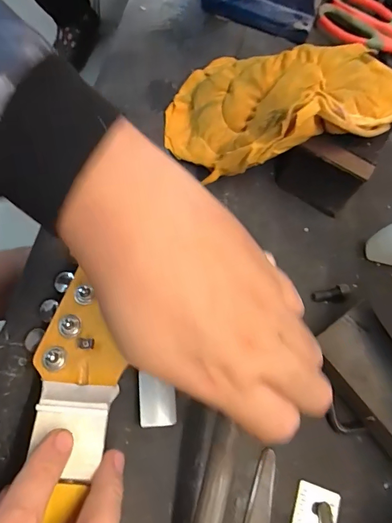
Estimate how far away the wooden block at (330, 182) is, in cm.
32.2
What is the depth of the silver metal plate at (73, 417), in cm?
22.8
